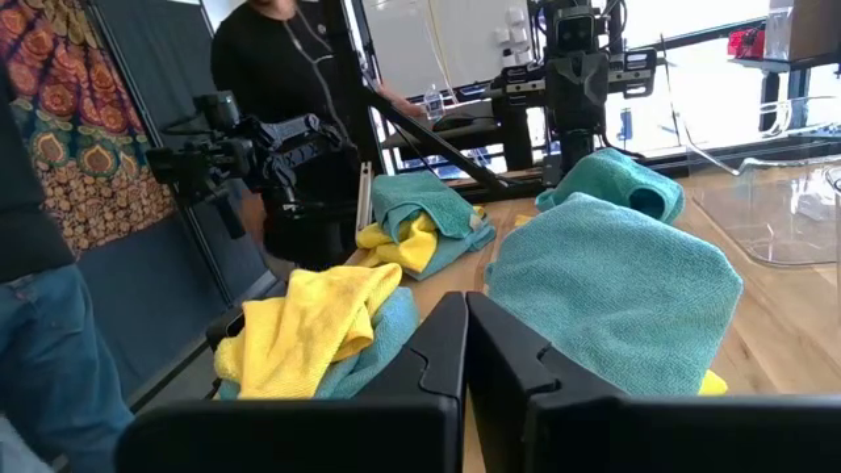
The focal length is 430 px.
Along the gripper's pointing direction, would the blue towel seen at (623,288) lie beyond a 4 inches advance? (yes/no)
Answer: Yes.
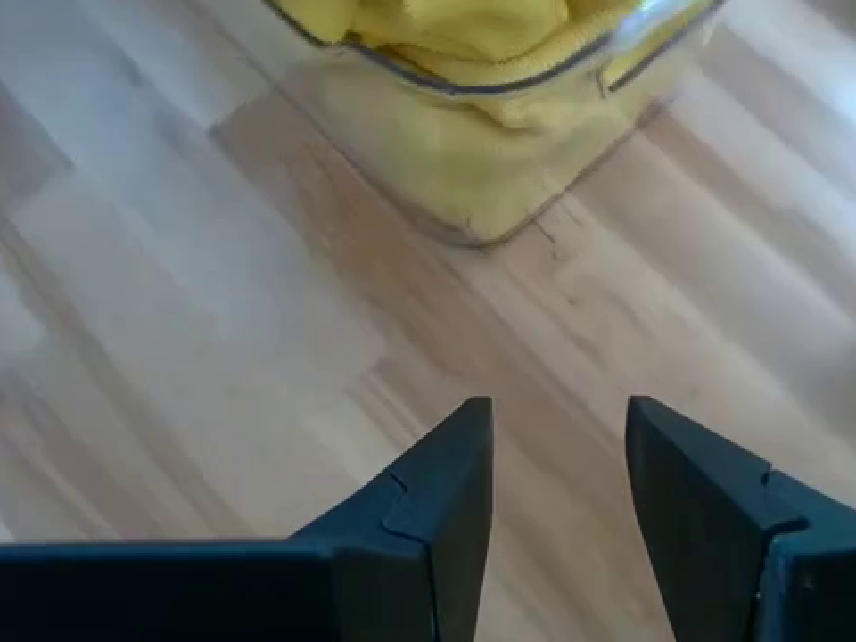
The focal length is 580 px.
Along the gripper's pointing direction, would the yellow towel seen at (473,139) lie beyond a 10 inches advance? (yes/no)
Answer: No.
